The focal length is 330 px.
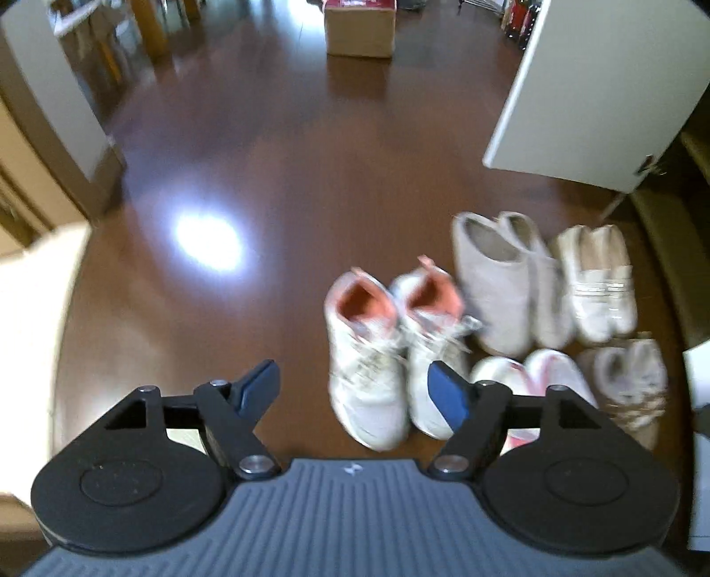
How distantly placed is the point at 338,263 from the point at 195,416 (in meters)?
0.477

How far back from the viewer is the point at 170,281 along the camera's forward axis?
0.529 metres

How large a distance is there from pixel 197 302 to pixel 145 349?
0.417ft

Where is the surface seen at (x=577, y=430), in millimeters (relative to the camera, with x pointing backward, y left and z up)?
(-63, -54, -35)

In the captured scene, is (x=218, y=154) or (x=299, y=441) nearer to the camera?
(x=299, y=441)

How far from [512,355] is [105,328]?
2.343 ft

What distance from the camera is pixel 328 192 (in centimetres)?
62.0

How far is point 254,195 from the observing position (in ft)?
2.014

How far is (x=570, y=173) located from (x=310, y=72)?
0.767m

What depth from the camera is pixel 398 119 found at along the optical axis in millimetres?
731

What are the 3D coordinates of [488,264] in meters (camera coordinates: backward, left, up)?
(-0.518, -0.218, 0.041)

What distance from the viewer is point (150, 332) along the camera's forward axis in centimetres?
48.6

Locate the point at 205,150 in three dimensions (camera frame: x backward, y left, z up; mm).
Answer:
(-672, 360, 329)

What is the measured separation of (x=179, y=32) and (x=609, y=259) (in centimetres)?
197.8

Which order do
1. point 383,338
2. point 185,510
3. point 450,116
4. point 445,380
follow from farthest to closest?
point 450,116 → point 383,338 → point 445,380 → point 185,510

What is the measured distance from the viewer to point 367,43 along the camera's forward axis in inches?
33.99

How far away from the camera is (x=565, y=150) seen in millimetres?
463

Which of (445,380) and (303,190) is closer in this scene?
(445,380)

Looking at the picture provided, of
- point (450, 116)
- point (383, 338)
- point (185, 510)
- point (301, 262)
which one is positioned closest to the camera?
point (185, 510)

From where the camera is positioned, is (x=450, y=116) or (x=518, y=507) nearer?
(x=518, y=507)

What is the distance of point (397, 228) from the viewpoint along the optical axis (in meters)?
0.589

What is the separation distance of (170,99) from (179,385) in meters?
0.878

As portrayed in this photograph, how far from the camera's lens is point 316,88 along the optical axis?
78.4 cm
